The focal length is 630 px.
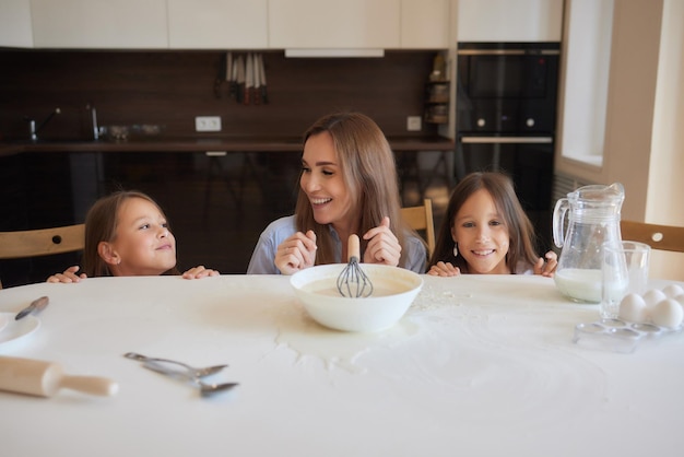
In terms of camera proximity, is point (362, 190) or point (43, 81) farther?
point (43, 81)

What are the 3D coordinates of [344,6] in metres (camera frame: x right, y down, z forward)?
(0.02, -1.24, 3.53)

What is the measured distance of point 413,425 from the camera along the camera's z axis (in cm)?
71

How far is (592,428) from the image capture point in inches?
27.8

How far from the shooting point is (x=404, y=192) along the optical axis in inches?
139

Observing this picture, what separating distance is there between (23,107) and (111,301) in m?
3.28

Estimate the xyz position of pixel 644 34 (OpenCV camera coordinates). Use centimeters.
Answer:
(118, -76, 248)

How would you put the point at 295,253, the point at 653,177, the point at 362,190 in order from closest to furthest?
1. the point at 295,253
2. the point at 362,190
3. the point at 653,177

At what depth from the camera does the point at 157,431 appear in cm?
71

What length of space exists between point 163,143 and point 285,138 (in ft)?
2.58

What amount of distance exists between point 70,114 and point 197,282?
3109 mm

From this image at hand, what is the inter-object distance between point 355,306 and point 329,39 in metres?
2.89

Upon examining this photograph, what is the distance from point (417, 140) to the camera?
12.1 feet

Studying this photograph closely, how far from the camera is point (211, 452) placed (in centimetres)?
67

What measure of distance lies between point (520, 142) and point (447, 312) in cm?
261

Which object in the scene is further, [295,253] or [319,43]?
[319,43]

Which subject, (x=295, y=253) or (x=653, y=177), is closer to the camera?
(x=295, y=253)

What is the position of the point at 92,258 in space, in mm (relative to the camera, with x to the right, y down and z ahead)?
(-695, 84, 1760)

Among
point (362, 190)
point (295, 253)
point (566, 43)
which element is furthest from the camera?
point (566, 43)

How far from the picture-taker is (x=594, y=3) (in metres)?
3.30

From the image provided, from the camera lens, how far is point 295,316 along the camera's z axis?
107 cm

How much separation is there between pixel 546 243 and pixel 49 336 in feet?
10.1

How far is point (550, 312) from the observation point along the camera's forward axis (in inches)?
42.9
